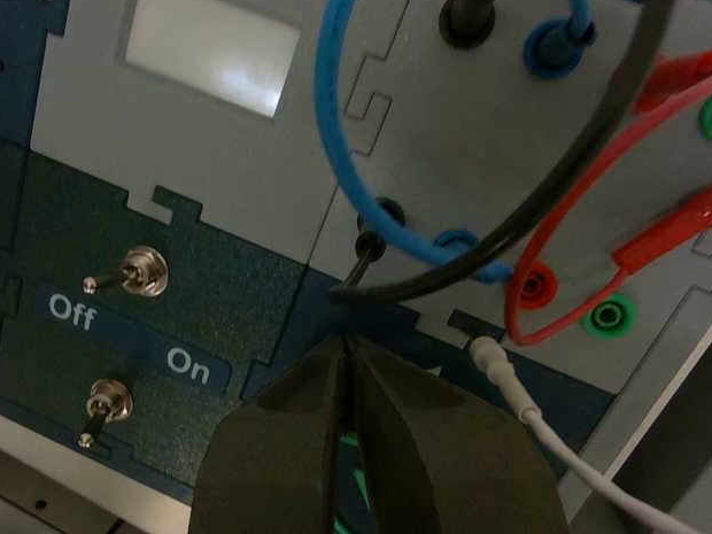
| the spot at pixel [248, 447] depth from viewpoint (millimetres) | 74 |
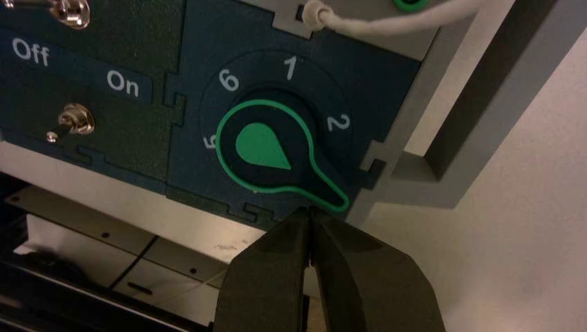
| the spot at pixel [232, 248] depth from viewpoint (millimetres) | 304 |
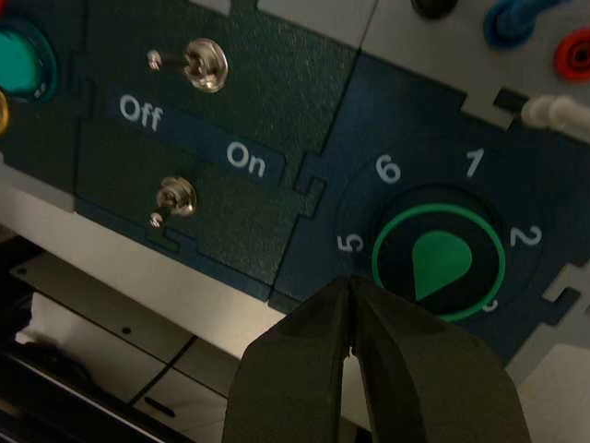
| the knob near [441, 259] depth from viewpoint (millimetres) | 121 |
